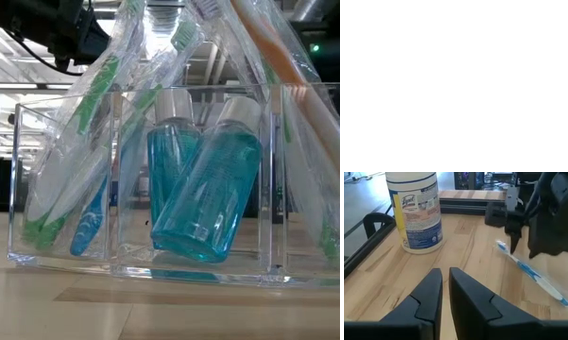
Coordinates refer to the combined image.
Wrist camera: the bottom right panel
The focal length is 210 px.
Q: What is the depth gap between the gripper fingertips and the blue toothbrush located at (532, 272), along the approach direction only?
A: Roughly 260 mm
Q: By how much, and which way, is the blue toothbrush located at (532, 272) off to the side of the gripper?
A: Right 187 mm
